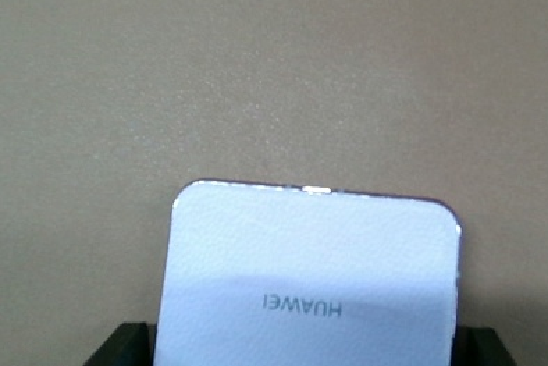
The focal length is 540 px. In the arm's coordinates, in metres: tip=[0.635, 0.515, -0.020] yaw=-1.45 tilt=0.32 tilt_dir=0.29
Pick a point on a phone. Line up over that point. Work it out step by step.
Phone: pixel (305, 324)
Going straight down, the gripper lands at: (313, 340)
Gap right in the image ~ 0.001 m
Gap up in the image ~ 0.009 m
Image right, in the arm's axes = (cos(yaw), sin(yaw)) = (cos(-1.45), sin(-1.45)) = (0.121, -0.993)
Image up, in the arm's axes = (-sin(yaw), cos(yaw)) = (0.993, 0.121)
Move = gap right * image right + gap up * image up = 0.001 * (0.121, -0.993) + 0.009 * (0.993, 0.121) = (0.009, 0.000) m
Target = tip + move = (0.635, 0.515) + (0.009, 0.000) = (0.644, 0.515) m
Distance to move = sqrt(0.009**2 + 0.000**2) = 0.009 m
Lined up before the move (within 0.02 m)? 0.009 < 0.02, so yes
